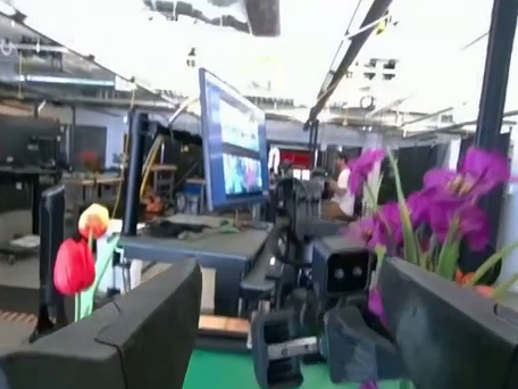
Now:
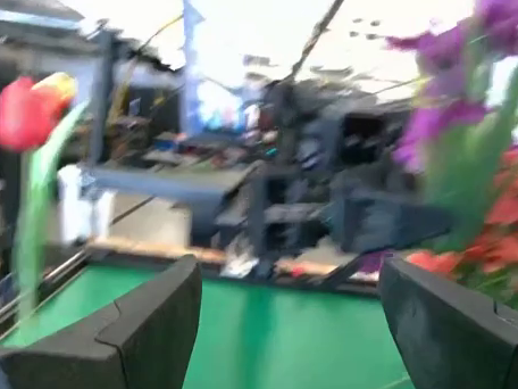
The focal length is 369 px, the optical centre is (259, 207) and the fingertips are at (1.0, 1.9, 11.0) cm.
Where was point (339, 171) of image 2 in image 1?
[327, 307]
